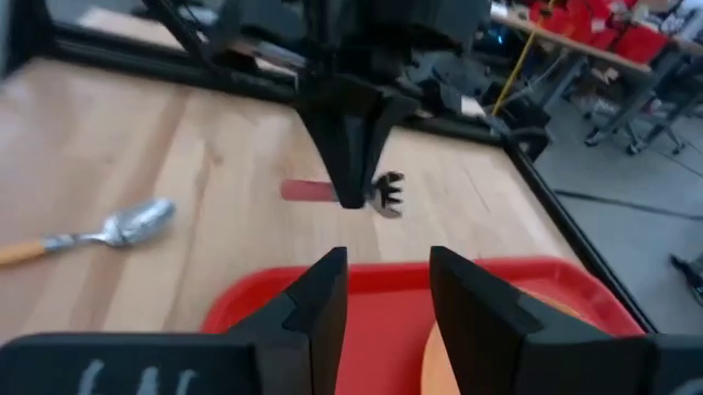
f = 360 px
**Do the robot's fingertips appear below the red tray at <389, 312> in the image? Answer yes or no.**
No

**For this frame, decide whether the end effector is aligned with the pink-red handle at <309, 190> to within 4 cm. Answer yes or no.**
No

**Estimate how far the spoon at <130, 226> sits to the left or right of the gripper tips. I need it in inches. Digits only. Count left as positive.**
7.8

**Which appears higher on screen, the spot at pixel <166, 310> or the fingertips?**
The fingertips

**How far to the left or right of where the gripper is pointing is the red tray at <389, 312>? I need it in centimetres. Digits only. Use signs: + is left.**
-2.3

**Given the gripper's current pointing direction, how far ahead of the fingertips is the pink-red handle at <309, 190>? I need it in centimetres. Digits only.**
15.8

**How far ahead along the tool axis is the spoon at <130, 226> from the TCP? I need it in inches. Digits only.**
6.8

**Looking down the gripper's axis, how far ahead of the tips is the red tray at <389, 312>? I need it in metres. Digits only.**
0.175

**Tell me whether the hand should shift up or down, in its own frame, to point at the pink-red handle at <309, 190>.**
down

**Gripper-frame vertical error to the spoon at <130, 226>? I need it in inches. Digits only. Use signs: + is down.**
2.7

